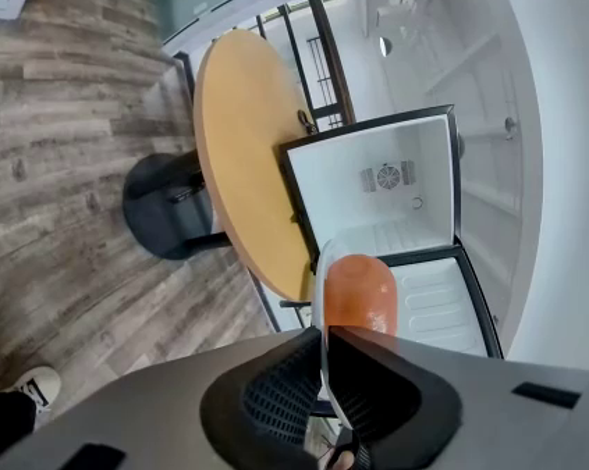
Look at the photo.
In terms of depth, which comes first from the camera: the spot at pixel (x=313, y=238) or the spot at pixel (x=393, y=89)?
(A) the spot at pixel (x=313, y=238)
(B) the spot at pixel (x=393, y=89)
A
Hey, which is nearer the camera, the spot at pixel (x=187, y=280) or the spot at pixel (x=220, y=292)?
(A) the spot at pixel (x=187, y=280)
(B) the spot at pixel (x=220, y=292)
A
Say how far the spot at pixel (x=309, y=209) is from the spot at pixel (x=240, y=159).
(A) 0.15 metres
(B) 0.05 metres
(C) 0.26 metres
(D) 0.08 metres
C
